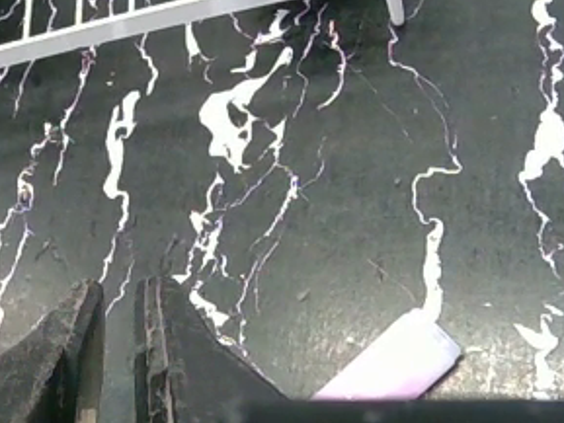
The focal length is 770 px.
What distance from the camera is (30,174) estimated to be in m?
0.358

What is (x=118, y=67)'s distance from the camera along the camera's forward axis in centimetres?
36.1

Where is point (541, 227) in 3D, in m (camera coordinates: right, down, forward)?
(0.089, 0.005, 0.285)

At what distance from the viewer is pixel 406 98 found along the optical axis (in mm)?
313

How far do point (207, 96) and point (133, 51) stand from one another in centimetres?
5.0

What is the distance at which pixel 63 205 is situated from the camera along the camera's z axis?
347 millimetres

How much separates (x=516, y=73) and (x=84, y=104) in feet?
0.623

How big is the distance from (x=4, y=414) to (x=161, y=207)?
0.258 metres

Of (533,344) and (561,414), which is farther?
(533,344)

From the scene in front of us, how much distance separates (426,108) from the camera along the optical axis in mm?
310

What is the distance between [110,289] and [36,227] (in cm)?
5.3

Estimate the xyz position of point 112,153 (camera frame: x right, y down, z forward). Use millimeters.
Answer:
(-78, -27, 347)

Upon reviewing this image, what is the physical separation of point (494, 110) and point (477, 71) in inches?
0.71

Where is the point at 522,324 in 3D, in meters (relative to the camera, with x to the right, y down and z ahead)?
(0.080, 0.039, 0.277)

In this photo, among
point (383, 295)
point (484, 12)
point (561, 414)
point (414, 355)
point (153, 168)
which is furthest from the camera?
point (153, 168)

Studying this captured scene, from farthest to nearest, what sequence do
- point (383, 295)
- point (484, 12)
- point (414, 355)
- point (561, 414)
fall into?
point (484, 12), point (383, 295), point (414, 355), point (561, 414)

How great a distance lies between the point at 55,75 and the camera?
1.218ft

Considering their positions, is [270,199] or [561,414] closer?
[561,414]

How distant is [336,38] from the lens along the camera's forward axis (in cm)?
33.1

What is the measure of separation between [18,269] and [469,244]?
196 millimetres

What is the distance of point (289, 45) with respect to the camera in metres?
0.337

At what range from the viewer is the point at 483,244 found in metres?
0.289

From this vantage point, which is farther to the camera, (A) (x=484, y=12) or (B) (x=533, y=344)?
(A) (x=484, y=12)
